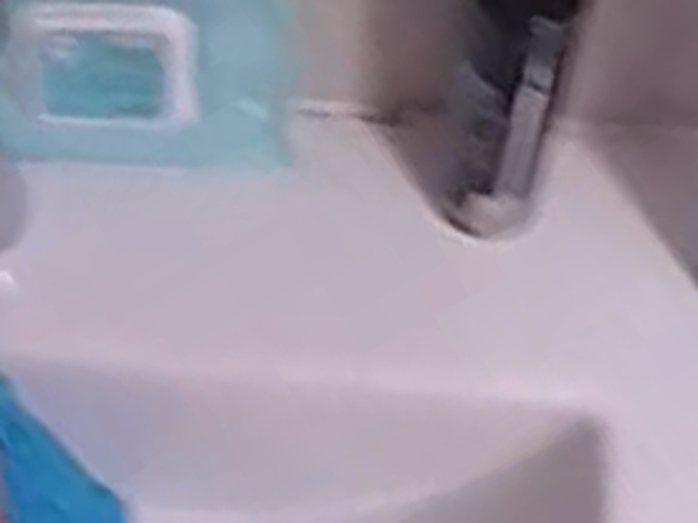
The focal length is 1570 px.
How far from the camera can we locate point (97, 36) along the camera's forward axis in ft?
2.118

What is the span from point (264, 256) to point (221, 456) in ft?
0.331

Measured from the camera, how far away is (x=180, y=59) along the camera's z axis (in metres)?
0.660

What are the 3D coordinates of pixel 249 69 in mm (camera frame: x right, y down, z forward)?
(-42, -82, 666)

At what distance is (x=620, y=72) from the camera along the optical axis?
0.678 m

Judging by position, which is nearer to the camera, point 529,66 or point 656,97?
point 529,66

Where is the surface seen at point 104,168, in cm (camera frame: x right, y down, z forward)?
(-11.0, -4.2, 70.0)

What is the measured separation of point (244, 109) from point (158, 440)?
163mm

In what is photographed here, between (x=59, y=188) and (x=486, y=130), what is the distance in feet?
0.677

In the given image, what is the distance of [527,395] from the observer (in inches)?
26.21

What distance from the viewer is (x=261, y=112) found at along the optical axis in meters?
0.684

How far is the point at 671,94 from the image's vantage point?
2.305ft

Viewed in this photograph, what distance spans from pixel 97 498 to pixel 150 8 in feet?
0.790

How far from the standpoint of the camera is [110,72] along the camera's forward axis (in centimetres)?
65.9

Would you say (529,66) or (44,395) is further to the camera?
(44,395)

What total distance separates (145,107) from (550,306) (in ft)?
0.636

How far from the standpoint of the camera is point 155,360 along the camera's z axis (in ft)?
2.263

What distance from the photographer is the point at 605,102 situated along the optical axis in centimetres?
69.1

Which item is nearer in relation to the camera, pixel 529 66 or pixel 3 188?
pixel 529 66

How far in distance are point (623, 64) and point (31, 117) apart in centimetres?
25.3

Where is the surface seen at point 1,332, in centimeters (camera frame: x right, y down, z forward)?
(-15.6, 3.2, 69.6)
